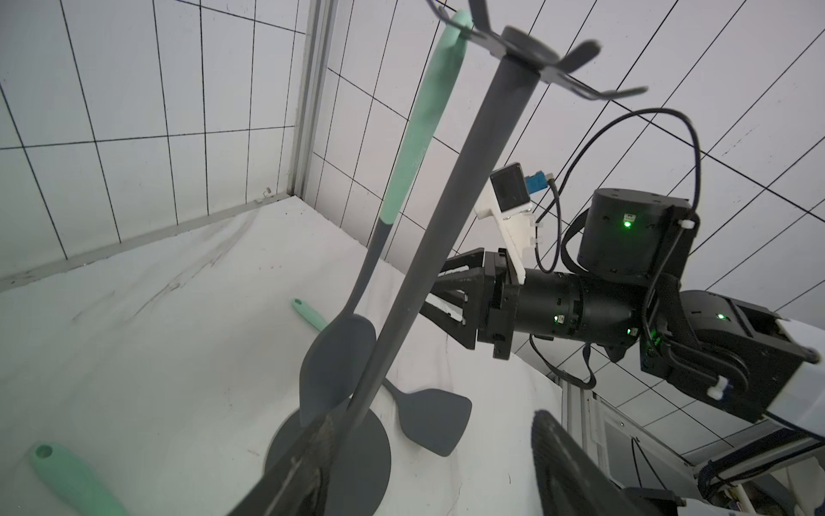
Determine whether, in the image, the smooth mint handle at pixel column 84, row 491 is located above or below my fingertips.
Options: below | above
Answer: below
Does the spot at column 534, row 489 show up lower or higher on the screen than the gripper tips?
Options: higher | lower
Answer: lower
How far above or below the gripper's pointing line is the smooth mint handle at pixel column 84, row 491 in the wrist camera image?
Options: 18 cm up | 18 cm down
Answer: 18 cm down
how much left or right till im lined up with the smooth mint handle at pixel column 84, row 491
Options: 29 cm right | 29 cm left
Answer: 29 cm left
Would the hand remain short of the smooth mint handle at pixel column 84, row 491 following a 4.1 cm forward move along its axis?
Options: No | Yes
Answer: Yes
